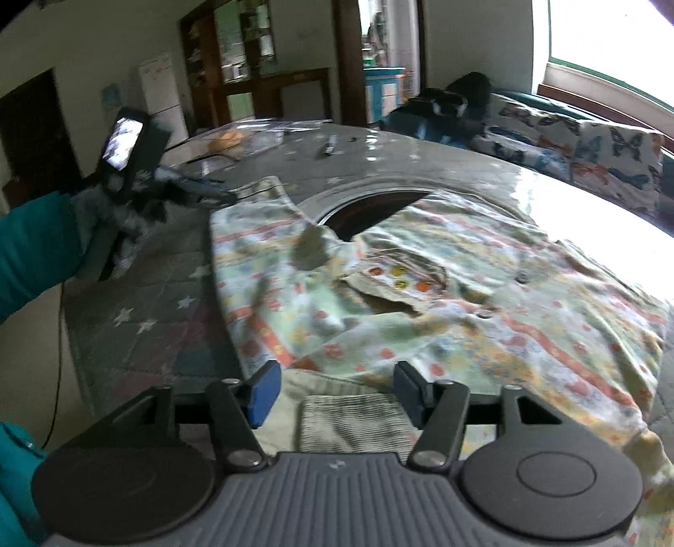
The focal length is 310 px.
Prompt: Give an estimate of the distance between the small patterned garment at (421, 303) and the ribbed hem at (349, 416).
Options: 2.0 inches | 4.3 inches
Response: 4.3 inches

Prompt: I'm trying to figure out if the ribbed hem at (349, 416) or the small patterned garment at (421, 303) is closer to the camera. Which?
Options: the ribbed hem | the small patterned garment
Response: the ribbed hem

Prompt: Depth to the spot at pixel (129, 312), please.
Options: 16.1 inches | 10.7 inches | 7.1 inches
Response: 10.7 inches

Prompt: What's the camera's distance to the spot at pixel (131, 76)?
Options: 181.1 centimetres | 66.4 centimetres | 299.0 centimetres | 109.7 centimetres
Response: 299.0 centimetres

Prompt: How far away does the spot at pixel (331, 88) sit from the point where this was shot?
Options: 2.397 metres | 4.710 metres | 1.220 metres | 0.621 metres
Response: 2.397 metres

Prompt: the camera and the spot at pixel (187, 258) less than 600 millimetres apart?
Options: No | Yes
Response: Yes

